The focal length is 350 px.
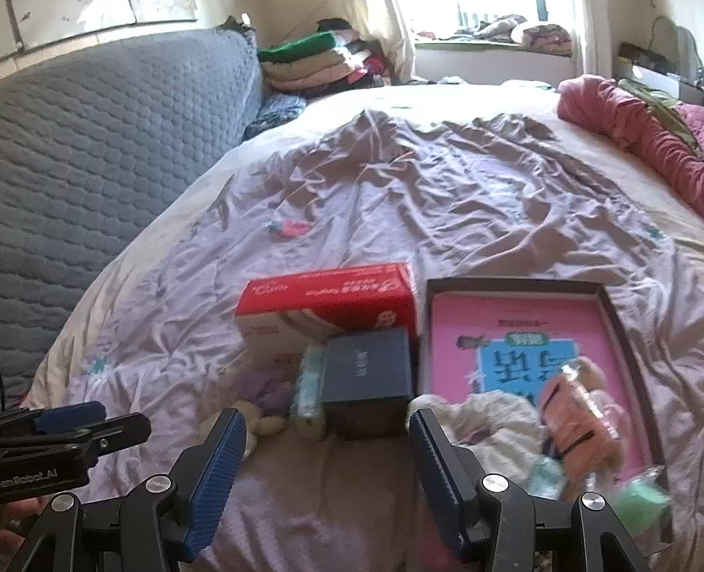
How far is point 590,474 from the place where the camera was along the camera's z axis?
0.187 meters

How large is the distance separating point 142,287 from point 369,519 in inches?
20.41

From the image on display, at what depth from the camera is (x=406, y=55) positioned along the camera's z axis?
2.139m

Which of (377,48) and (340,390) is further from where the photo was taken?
(377,48)

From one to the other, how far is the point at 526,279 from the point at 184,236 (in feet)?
2.054

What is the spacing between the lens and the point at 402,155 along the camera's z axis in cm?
71.2

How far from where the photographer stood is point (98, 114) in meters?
0.631

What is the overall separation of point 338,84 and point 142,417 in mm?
1943

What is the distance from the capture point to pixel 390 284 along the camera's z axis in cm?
32.4

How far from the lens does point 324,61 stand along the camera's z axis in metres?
1.616

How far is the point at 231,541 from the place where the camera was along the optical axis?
217 mm

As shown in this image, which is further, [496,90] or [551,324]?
[496,90]

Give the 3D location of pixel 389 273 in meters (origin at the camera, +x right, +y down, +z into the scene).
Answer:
(0.037, -0.013, 0.340)

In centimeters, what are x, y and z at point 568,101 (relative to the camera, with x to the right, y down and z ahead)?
(74.3, -65.2, 90.1)

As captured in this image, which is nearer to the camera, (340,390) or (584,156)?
(340,390)

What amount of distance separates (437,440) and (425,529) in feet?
0.578

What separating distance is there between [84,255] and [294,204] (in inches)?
18.40

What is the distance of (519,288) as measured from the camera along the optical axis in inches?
14.59

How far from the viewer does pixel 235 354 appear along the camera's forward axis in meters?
0.387

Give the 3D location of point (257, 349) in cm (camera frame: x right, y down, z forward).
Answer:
(-9.7, 6.4, 34.5)

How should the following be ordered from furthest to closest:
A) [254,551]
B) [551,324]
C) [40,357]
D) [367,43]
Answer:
[367,43] > [40,357] > [551,324] > [254,551]

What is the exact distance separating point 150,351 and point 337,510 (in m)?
0.338

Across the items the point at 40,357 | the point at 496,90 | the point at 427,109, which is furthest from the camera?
the point at 496,90
